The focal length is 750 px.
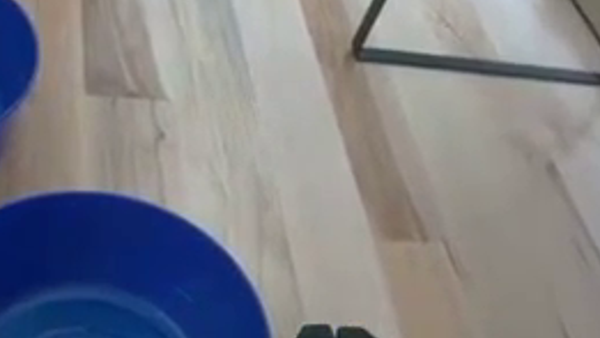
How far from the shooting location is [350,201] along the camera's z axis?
37.0 cm

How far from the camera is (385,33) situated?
1.562ft

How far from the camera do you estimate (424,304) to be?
340 millimetres

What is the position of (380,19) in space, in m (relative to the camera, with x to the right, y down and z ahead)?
(0.050, -0.094, 0.484)

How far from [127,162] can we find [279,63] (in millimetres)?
120

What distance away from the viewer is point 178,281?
0.916 ft

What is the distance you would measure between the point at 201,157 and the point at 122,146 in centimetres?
3.7

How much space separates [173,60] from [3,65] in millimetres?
94

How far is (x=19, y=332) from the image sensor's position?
26.9 centimetres

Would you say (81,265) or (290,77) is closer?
(81,265)

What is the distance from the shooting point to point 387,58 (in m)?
0.456

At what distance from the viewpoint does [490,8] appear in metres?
0.537

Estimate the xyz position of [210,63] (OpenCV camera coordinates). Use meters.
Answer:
(-0.049, -0.057, 0.408)

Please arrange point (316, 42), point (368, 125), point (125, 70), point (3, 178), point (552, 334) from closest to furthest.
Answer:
point (3, 178) < point (552, 334) < point (125, 70) < point (368, 125) < point (316, 42)

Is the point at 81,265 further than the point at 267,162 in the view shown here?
No

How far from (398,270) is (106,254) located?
13.9 centimetres

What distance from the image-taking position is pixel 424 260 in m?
0.359

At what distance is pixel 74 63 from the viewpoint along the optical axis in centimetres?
37.6

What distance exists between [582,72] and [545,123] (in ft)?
0.237

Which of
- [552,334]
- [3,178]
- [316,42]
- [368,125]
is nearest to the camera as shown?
[3,178]

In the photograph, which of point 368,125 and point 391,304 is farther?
point 368,125

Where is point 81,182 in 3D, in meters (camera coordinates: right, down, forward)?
(-0.097, 0.006, 0.328)

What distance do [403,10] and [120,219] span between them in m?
0.292
